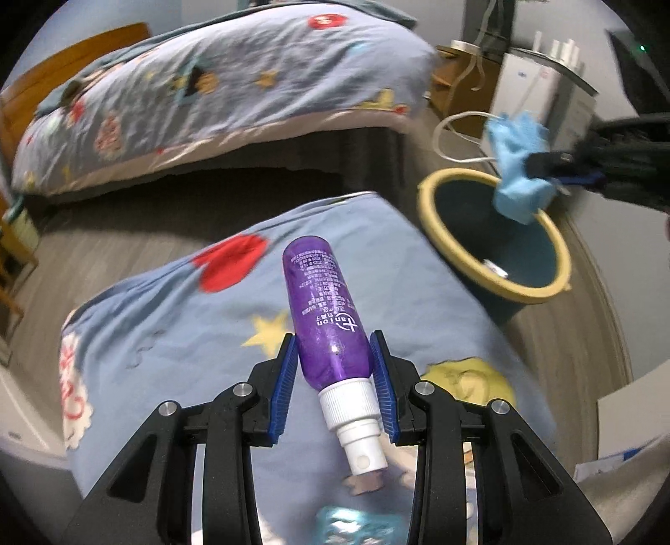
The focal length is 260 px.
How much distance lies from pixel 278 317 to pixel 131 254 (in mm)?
645

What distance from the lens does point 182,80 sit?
1.221ft

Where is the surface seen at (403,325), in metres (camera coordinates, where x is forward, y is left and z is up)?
(0.242, -0.067, -0.047)

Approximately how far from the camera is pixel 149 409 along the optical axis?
17.6 cm

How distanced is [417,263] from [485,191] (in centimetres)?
24.4

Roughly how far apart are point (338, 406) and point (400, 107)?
37.4 cm

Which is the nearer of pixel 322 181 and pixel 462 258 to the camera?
pixel 462 258

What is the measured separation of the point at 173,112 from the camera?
41.5 cm

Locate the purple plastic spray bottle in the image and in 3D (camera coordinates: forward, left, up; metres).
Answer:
[325, 310], at (0.108, 0.004, -0.014)

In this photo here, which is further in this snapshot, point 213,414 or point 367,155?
point 367,155

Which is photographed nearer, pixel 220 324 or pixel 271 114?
pixel 220 324

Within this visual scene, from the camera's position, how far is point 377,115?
319mm

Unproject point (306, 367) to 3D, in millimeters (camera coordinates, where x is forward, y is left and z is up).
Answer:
(103, 12, -38)

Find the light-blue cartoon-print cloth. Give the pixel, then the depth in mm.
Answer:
(176, 319), 233 mm

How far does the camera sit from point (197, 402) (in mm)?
190

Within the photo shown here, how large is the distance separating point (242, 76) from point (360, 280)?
18.13 inches

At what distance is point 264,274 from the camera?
272 mm

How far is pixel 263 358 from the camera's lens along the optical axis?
22.1cm

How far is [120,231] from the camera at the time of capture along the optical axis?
63.1 centimetres
